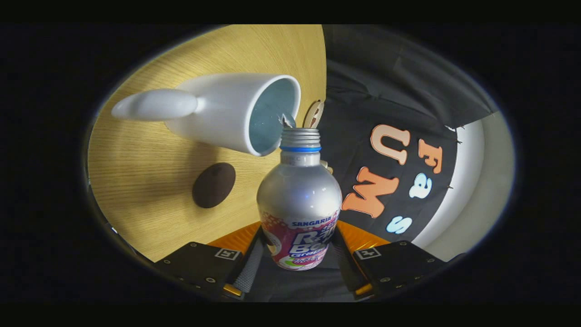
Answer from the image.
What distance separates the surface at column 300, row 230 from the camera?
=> Estimated at 3.7 in.
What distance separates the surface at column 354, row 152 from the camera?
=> Estimated at 31.1 in.
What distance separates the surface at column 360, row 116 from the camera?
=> Estimated at 30.7 in.
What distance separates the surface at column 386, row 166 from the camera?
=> Estimated at 29.8 in.
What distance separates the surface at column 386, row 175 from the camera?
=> Estimated at 29.8 in.
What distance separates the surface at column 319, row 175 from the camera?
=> Estimated at 3.9 in.
